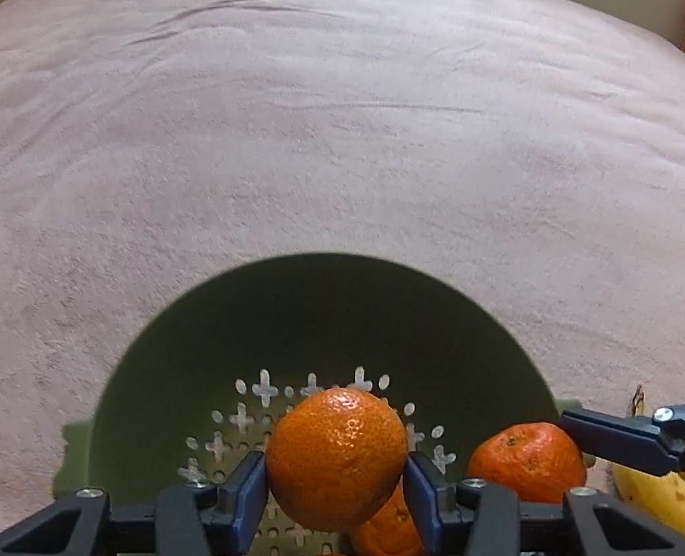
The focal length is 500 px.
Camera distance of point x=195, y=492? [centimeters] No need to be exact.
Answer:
10 centimeters
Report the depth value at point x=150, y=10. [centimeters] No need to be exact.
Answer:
74 centimeters
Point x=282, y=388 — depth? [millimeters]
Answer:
270 millimeters
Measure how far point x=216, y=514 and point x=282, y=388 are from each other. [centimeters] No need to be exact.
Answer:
17 centimeters
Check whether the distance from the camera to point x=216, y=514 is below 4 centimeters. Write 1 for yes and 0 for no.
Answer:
0
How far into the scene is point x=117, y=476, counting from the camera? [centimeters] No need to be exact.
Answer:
17 centimeters
